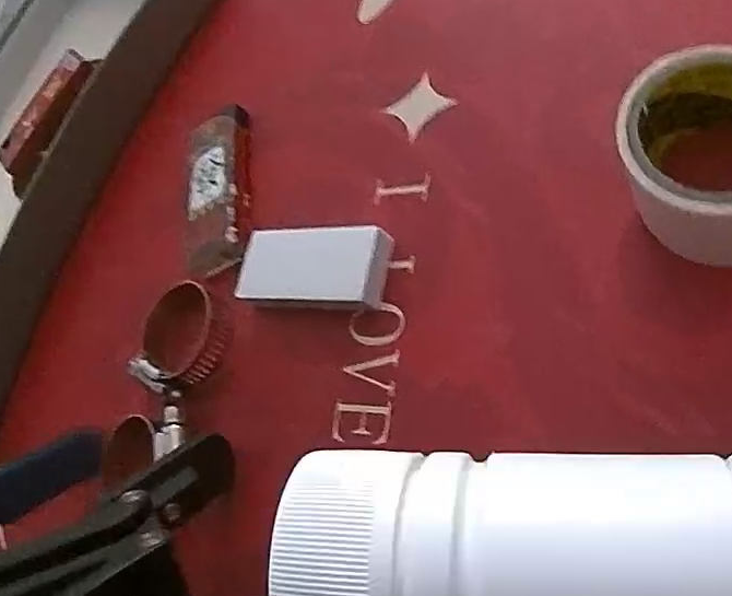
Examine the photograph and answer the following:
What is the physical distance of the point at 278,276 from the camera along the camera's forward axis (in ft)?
0.675

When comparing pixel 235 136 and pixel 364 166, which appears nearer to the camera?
pixel 364 166

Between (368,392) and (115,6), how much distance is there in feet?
1.058

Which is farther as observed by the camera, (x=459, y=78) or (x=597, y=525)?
(x=459, y=78)

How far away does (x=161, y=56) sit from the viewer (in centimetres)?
29.7

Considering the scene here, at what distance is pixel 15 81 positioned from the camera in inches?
16.39

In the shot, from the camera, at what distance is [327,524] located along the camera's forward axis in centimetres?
8.4

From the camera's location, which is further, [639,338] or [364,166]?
[364,166]

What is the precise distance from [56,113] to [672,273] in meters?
0.293

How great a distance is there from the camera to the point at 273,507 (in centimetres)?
19.0

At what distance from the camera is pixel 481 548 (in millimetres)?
77

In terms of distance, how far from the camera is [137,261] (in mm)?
263

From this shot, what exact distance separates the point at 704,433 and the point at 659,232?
0.165 feet

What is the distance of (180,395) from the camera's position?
22.1 cm

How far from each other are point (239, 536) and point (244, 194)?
0.376 ft

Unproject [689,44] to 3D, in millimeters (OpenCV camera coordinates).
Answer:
(91, -78, 174)

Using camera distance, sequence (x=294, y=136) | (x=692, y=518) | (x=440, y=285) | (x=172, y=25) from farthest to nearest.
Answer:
1. (x=172, y=25)
2. (x=294, y=136)
3. (x=440, y=285)
4. (x=692, y=518)

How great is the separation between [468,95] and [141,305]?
5.62 inches

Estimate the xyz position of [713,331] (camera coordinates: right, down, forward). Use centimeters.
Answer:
(8.1, 0.7, 14.4)

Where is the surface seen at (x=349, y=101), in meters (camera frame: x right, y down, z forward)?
(-0.008, -0.069, 0.232)

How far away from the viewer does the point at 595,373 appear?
156 mm

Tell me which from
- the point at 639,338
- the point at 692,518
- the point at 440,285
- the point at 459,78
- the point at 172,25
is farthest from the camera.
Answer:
the point at 172,25
